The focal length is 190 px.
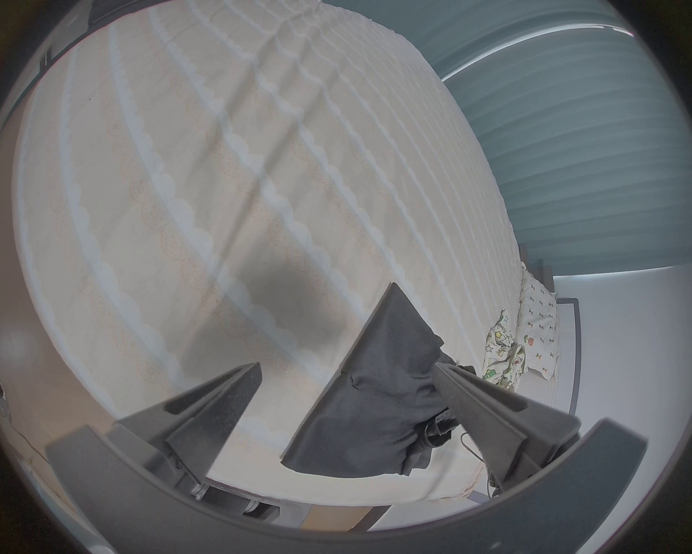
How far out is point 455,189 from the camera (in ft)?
1.280

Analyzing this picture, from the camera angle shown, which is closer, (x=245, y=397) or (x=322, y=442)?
(x=245, y=397)

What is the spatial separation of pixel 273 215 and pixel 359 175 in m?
0.123

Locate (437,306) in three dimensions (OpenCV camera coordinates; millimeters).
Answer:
(154, 49, 291)

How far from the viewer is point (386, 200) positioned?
23.7cm

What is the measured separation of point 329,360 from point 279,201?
157 millimetres

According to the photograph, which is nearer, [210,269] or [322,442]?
[210,269]

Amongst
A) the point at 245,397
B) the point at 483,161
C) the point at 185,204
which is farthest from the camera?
the point at 483,161

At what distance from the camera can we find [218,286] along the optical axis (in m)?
0.125

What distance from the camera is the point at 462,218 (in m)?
0.390

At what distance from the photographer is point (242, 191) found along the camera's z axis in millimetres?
137

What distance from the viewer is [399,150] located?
0.880 feet

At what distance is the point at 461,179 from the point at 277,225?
20.32 inches

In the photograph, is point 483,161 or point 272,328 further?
point 483,161

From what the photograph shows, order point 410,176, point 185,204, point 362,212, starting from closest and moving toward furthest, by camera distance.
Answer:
1. point 185,204
2. point 362,212
3. point 410,176

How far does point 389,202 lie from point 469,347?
37.9 centimetres

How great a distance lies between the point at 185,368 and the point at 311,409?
11.8 cm

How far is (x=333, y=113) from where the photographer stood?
19.6 centimetres

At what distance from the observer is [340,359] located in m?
0.182

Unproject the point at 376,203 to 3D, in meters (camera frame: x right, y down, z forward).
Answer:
(0.041, -0.092, 0.226)

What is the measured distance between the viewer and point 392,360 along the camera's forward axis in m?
0.197

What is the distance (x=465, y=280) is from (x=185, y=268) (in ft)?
1.515

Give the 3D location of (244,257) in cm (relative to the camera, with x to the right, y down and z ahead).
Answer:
(-8.0, -1.6, 13.7)
